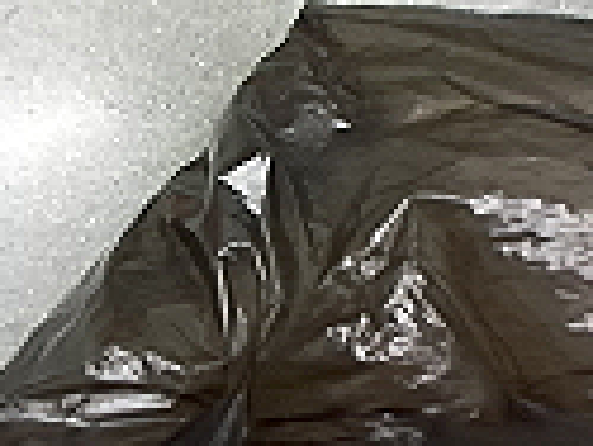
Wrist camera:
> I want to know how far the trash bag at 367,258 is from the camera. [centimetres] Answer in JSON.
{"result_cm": 12.4}
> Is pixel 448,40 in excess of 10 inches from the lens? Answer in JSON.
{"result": false}
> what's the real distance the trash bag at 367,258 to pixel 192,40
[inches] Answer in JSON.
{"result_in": 7.7}
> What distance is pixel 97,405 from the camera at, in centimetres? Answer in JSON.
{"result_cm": 11.4}
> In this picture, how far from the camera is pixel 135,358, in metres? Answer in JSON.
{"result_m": 0.117}
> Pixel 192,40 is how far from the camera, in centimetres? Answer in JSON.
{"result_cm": 25.5}
